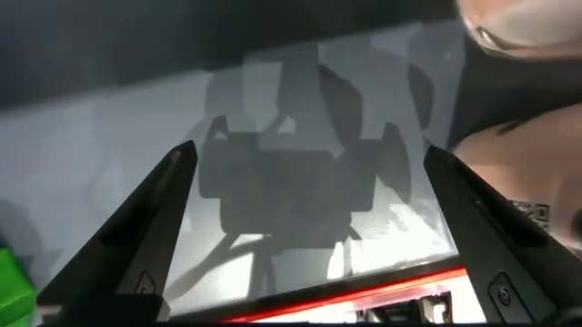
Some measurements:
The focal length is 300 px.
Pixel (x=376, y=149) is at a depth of 175 millimetres.
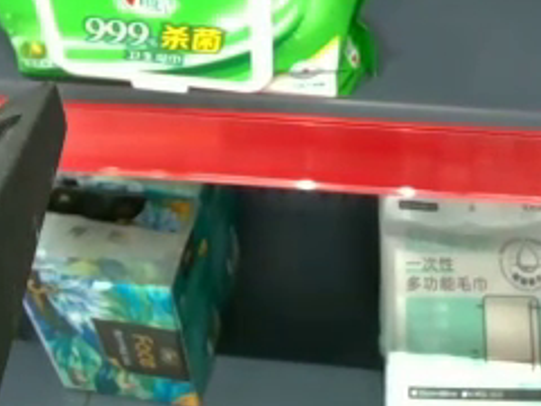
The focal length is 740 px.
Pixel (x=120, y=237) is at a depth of 578 millimetres.
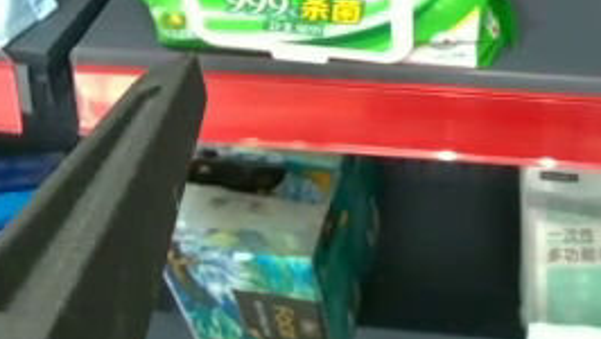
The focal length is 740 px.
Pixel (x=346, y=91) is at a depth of 380 millimetres.
